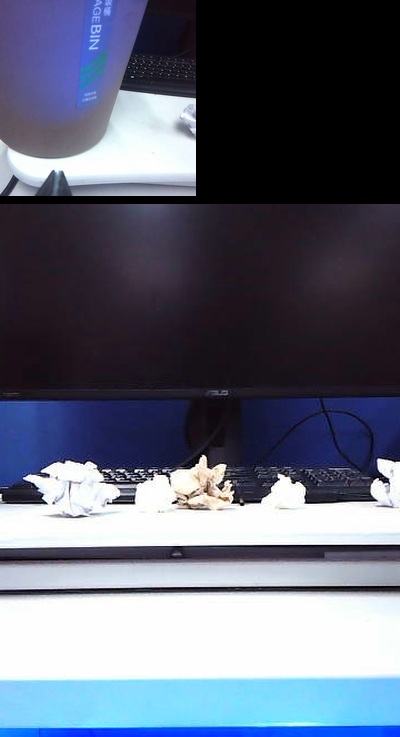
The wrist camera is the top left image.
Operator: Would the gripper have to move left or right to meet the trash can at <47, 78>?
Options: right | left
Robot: left
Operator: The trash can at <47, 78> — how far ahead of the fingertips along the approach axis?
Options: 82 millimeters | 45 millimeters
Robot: 82 millimeters
